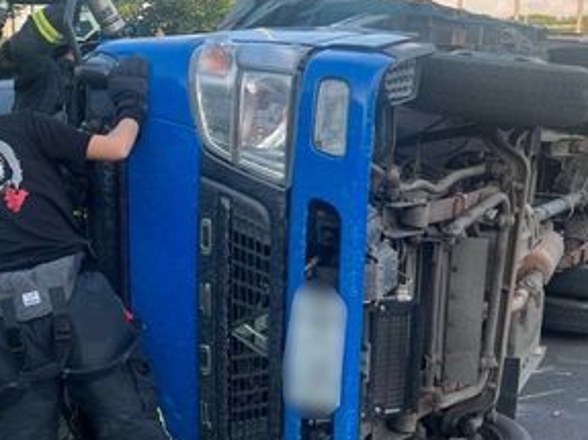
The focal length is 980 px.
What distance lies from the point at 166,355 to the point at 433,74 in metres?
1.25

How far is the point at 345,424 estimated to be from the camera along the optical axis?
2.78 meters

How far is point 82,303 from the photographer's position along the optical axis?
2.95 m

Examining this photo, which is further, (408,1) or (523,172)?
(408,1)

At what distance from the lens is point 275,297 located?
286 cm

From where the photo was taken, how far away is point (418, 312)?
3.23 m

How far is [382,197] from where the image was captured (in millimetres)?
2982

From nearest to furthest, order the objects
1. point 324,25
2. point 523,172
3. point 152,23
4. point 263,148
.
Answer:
point 263,148
point 523,172
point 324,25
point 152,23

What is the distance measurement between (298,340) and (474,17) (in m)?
2.36

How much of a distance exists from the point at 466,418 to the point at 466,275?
0.60 m

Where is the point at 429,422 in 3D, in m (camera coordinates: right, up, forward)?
(0.51, -0.77, 3.66)

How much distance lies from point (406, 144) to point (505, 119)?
1.62 ft

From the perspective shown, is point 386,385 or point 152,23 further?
point 152,23

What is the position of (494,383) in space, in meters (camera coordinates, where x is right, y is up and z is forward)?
(0.73, -0.60, 3.52)

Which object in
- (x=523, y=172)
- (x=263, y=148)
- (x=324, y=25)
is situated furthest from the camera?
(x=324, y=25)

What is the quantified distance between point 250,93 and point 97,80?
712 millimetres

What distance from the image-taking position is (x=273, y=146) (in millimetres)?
2850

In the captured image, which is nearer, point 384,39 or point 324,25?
point 384,39

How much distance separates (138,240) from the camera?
10.7ft

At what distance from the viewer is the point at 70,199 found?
322 centimetres

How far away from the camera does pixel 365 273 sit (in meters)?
2.81

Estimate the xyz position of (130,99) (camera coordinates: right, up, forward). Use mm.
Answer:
(-504, 370, 3074)

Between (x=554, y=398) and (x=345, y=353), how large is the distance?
8.40ft
